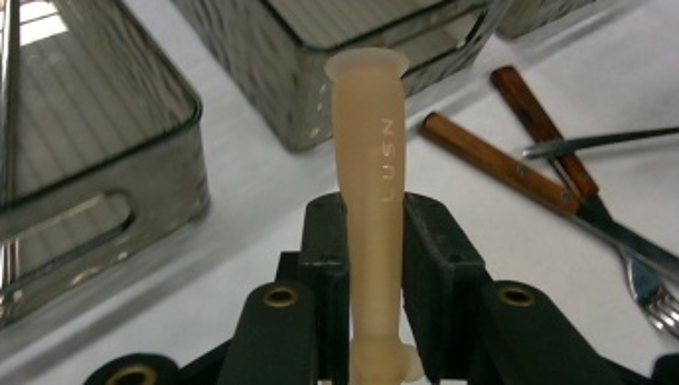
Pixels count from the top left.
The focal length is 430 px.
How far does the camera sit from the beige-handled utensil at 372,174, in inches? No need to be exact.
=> 4
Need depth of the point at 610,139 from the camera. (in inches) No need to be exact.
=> 10
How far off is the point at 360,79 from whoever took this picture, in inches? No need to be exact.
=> 4
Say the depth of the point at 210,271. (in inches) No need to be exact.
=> 8
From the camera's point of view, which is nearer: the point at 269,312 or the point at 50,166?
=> point at 269,312
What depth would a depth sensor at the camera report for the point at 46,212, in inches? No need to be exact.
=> 5
